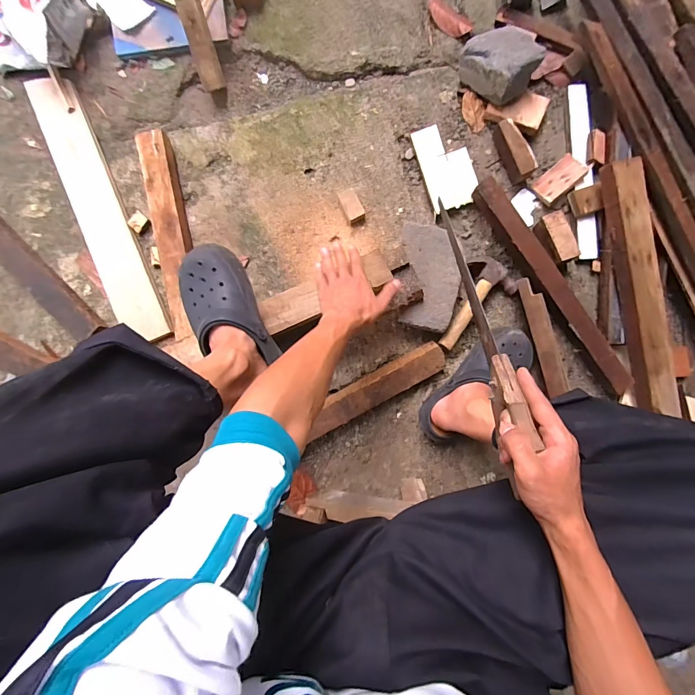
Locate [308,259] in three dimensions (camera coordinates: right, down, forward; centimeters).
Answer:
(-8.5, -19.1, 80.3)

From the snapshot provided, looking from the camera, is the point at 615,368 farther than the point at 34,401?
Yes

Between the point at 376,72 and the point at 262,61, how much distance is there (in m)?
0.265

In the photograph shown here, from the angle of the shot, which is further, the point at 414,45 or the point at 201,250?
the point at 414,45

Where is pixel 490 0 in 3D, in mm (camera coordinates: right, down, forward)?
(302, -732, 782)

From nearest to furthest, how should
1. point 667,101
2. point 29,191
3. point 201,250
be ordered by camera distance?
1. point 201,250
2. point 667,101
3. point 29,191

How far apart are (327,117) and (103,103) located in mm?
506

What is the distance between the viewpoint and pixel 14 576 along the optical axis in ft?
0.669

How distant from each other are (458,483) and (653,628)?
42.5 centimetres

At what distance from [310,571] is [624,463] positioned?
0.363 m

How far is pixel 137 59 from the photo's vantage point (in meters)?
0.826

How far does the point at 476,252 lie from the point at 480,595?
62.6cm

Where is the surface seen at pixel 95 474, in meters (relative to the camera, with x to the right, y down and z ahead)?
(-0.170, 0.086, 0.250)

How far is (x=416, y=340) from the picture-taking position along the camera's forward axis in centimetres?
78.5

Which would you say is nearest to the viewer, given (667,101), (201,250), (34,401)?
(34,401)

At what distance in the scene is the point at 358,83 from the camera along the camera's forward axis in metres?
0.827

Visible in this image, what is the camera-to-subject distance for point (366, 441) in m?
0.812

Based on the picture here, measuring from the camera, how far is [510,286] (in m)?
0.773

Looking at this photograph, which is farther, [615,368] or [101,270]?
[101,270]

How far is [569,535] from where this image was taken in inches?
13.65

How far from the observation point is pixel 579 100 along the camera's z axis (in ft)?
2.430

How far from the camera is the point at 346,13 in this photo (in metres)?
0.811

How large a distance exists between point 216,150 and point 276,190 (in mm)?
163
